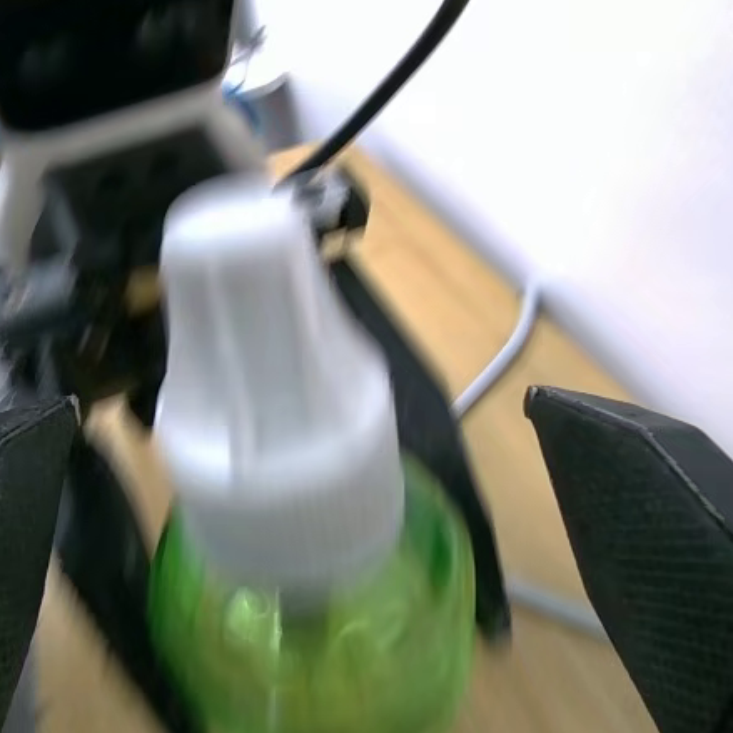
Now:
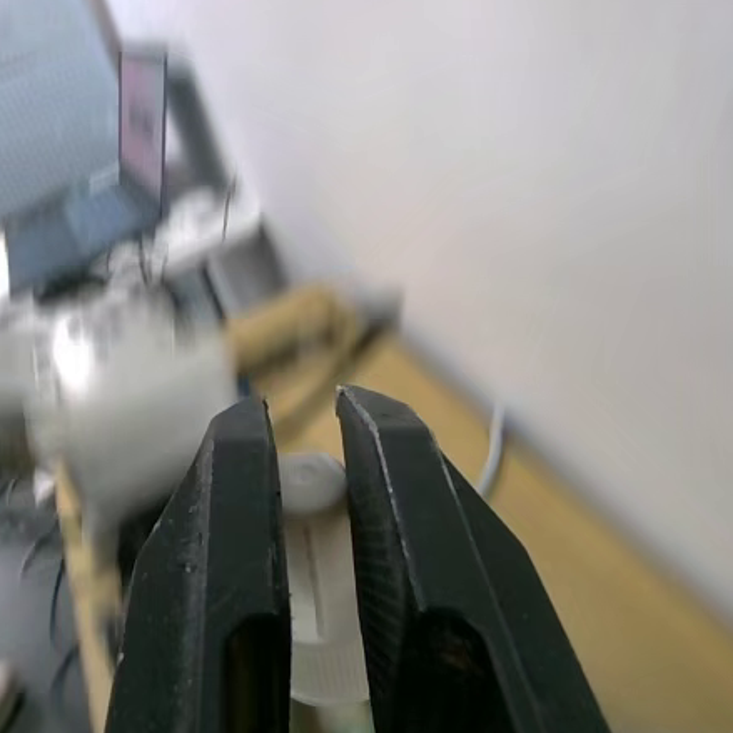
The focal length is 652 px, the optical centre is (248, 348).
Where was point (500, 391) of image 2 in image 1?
[536, 264]
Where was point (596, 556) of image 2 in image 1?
hidden
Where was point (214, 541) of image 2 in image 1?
on the gripper
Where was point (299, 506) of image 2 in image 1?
moved
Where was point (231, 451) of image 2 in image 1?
on the gripper
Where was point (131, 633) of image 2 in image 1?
on the gripper
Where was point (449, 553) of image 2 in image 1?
on the gripper
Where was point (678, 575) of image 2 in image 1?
hidden
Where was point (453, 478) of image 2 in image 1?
on the gripper
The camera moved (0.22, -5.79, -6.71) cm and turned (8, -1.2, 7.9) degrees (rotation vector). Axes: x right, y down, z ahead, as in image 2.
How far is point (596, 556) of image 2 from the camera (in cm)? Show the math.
Match in image 1: hidden, so can't triangulate
Estimated depth ≈ 39.2 cm
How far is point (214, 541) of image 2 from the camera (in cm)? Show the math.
Match in image 1: it moves with the camera, so can't triangulate
Estimated depth ≈ 6.5 cm
